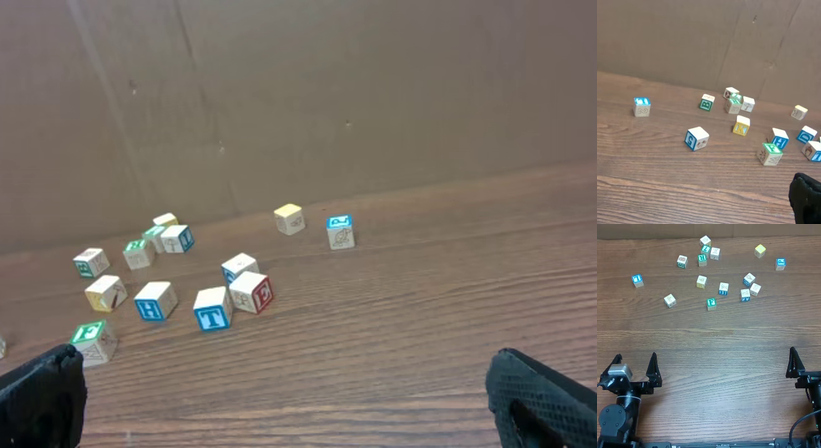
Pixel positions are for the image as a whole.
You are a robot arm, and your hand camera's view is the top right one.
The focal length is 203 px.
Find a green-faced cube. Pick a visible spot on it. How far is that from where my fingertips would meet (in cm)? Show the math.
Where the fingertips would meet: pixel (681, 183), depth ≈ 9.5 cm
Green-faced cube: pixel (770, 152), depth ≈ 37.1 cm
Ahead = object depth − fingertip depth = 37.1 − 9.5 = 27.6 cm
Right of the fingertips ≈ 16.1 cm
Down from the fingertips ≈ 4.1 cm
Distance = √(ahead² + right² + down²) = √(27.6² + 16.1² + 4.1²) = 32.2 cm
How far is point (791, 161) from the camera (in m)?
0.41
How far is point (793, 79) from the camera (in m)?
0.63
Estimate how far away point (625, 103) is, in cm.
47.6
